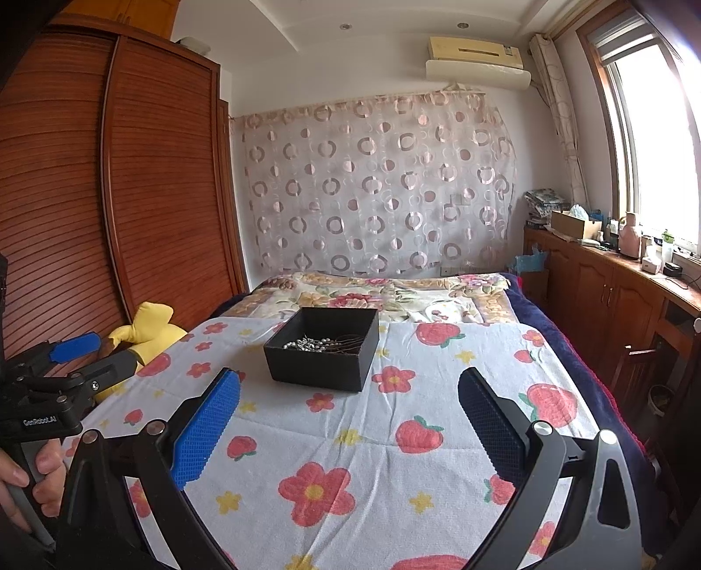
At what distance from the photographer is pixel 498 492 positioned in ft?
0.525

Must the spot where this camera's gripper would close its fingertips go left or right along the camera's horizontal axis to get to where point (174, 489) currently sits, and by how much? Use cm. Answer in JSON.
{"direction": "left", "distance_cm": 4.3}

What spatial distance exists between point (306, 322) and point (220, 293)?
1.069m

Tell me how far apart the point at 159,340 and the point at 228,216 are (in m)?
0.895

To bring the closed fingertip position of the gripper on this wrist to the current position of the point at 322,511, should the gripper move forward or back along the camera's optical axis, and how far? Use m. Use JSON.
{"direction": "forward", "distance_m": 0.043}

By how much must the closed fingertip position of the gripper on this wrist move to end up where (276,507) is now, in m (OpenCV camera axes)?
(-0.064, 0.147, 0.046)

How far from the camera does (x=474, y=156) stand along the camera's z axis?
174.9cm

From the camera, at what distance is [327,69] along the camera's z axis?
1690 mm

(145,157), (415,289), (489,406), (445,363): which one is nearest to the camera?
(489,406)

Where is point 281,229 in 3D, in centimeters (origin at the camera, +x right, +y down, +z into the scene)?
(-59.1, -58.2, 226.3)

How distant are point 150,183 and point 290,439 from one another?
3.546 feet

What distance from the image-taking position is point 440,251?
209.9cm

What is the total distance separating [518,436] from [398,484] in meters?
0.182

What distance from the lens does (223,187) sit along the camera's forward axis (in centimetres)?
127.3

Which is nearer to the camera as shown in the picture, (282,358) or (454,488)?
(454,488)

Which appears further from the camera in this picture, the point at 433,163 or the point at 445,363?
the point at 433,163

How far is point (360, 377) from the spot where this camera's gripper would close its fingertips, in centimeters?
18.9

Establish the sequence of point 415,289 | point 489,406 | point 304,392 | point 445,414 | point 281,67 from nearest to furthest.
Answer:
point 489,406, point 445,414, point 304,392, point 415,289, point 281,67

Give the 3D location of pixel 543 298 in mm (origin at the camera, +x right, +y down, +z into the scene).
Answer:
(1372, 18, 1556)

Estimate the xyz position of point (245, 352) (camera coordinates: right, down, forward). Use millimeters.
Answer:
(-176, 96, 428)

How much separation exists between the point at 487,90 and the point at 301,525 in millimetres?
2595

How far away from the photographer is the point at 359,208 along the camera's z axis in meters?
2.093

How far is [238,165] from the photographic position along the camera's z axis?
6.897ft

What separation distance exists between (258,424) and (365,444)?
0.126 m

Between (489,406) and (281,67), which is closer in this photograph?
(489,406)

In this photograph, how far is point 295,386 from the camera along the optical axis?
1.111 ft

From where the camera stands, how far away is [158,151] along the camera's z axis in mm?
791
